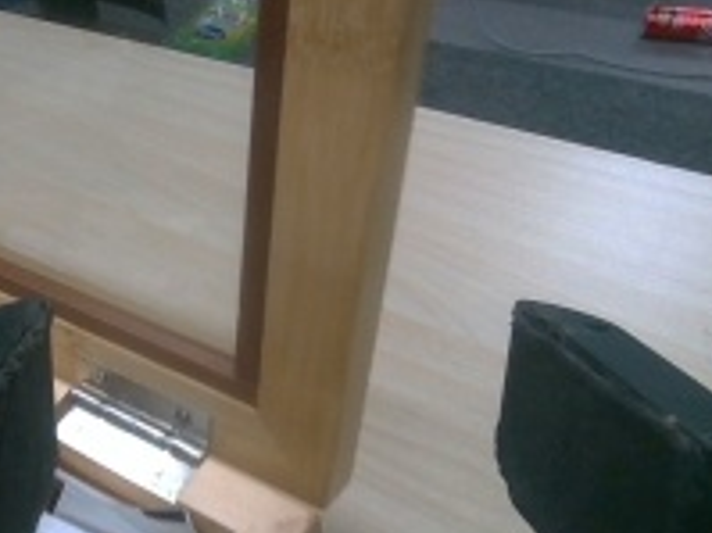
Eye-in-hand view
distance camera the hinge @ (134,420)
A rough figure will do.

Its depth is about 17 centimetres.

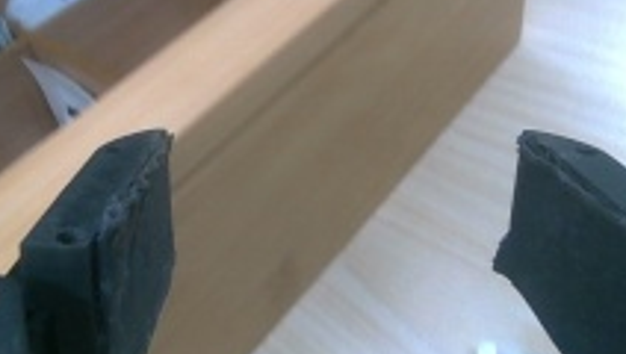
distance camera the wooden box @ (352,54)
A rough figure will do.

Its depth is about 16 centimetres.

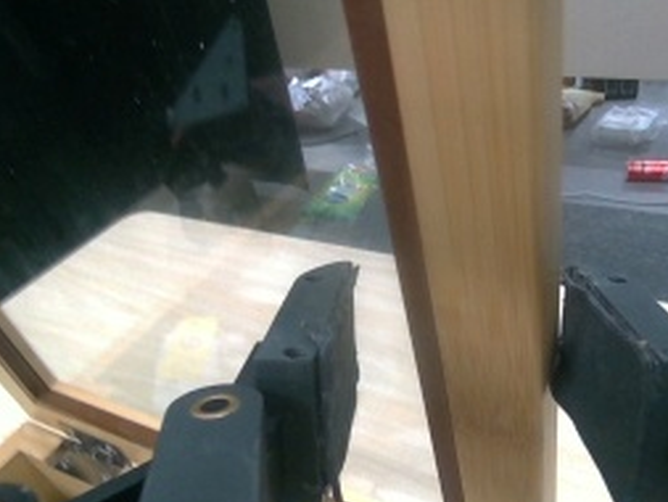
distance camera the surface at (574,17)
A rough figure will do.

Its depth is about 132 centimetres.

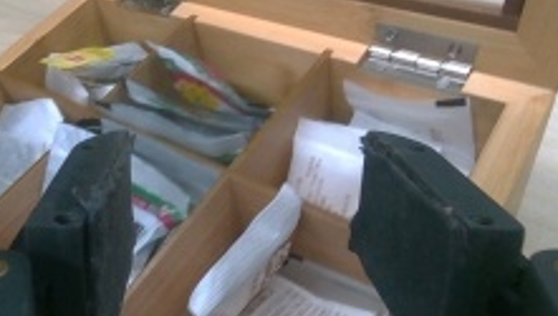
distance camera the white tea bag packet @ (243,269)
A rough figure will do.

Its depth is about 16 centimetres.

